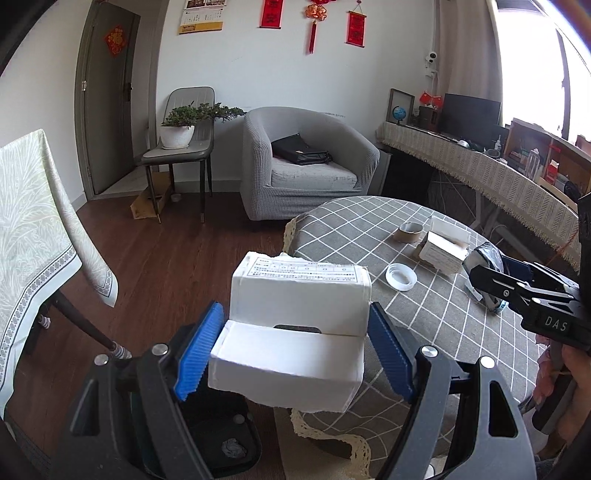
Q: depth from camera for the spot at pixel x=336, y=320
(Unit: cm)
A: It's about 11 centimeters away.
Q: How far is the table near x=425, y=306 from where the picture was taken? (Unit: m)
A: Looks like 0.22 meters.
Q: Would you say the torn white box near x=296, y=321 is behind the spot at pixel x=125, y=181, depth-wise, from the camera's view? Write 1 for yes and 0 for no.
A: 0
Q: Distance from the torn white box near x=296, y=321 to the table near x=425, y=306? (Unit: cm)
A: I'd say 19 centimeters.
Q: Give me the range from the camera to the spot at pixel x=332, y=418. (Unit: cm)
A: 17 centimeters or so.
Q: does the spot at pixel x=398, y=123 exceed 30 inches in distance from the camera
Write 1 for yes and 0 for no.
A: 1
